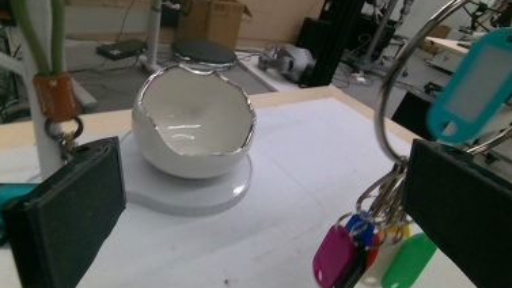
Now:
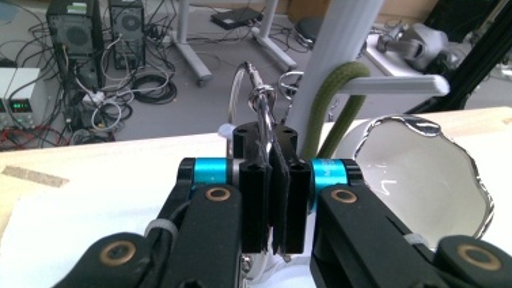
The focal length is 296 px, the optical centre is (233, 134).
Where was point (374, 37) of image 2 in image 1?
[255, 58]
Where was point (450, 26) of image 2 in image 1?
[313, 46]
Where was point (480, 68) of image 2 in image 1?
[326, 70]
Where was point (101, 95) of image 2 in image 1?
out of view
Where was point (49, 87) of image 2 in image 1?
out of view
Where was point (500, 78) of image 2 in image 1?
[356, 84]
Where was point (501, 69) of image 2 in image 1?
[356, 77]
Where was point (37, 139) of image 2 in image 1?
out of view
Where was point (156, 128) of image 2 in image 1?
hidden
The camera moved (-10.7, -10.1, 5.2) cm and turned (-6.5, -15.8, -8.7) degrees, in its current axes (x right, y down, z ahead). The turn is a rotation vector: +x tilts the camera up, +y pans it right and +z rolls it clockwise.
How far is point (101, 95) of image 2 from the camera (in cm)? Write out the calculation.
Match in image 1: out of view, so can't triangulate
Depth by eye ≈ 132.9 cm
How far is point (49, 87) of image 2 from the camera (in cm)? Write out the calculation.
Match in image 1: out of view, so can't triangulate
Depth by eye ≈ 132.5 cm
